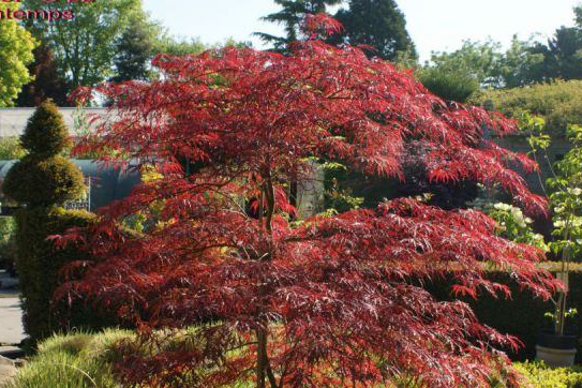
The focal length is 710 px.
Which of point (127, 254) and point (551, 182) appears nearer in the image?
point (127, 254)

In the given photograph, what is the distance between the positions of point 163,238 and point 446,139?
183 centimetres

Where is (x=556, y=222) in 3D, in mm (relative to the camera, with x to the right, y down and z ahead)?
(3165, 338, 8345)

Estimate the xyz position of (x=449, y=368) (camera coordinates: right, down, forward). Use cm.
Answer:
(85, 93, 372)

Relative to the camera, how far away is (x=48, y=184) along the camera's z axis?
26.0 feet

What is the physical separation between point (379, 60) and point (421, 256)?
1.21 meters

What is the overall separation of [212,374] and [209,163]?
4.25 feet

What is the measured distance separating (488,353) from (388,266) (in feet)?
2.55

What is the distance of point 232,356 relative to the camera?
6364 millimetres

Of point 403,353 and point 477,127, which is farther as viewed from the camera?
point 477,127

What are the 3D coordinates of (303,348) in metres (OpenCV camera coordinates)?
(0.06, 0.75, 3.41)

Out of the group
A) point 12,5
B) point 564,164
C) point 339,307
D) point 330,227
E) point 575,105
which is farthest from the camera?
point 12,5

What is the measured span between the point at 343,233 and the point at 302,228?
57 centimetres

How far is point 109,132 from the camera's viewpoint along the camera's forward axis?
478cm

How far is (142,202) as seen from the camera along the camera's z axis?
439cm

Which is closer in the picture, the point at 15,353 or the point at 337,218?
the point at 337,218

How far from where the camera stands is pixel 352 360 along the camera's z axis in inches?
142

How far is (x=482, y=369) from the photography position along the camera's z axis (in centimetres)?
388

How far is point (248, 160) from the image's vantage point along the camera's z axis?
4.01 meters

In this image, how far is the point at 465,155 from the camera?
167 inches

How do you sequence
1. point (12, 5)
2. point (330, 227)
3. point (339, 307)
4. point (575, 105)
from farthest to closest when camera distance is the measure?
point (12, 5) > point (575, 105) > point (330, 227) > point (339, 307)

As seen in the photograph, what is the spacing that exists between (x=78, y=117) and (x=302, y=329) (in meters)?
15.8

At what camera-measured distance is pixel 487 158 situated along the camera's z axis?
14.0 ft
